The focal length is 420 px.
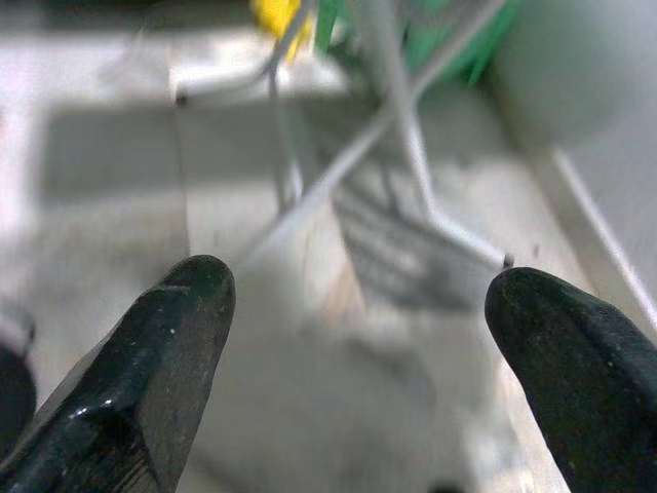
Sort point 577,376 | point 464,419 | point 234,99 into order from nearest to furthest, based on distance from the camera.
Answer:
1. point 577,376
2. point 464,419
3. point 234,99

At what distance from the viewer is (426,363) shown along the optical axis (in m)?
0.731

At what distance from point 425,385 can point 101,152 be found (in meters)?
0.781

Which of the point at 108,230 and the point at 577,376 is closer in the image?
the point at 577,376

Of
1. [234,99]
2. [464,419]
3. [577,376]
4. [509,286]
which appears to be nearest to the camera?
[577,376]

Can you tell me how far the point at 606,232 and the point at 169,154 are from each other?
0.903 metres

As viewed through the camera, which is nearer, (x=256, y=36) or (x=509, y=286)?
(x=509, y=286)

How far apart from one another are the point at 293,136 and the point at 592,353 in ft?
2.931

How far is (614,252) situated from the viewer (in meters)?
0.815

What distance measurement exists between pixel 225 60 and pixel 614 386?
1071 mm

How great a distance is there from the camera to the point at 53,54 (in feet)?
3.028

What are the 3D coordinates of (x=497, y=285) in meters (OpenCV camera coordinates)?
(0.038, 0.010, 0.097)

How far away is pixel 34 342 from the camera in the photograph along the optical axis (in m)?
0.667

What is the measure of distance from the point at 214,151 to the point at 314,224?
26.9 centimetres

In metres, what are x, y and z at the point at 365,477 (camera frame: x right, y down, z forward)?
(0.050, 0.359, 0.635)

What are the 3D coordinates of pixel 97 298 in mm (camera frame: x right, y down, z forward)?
(-418, 97, 730)

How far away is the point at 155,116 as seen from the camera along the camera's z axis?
2.927ft

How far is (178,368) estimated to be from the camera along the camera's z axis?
67 millimetres

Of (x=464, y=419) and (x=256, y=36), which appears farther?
(x=256, y=36)

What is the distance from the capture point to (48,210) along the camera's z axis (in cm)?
79.9

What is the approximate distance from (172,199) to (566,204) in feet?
2.706

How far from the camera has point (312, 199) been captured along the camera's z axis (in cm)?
66.2

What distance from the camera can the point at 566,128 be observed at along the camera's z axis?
2.898 ft
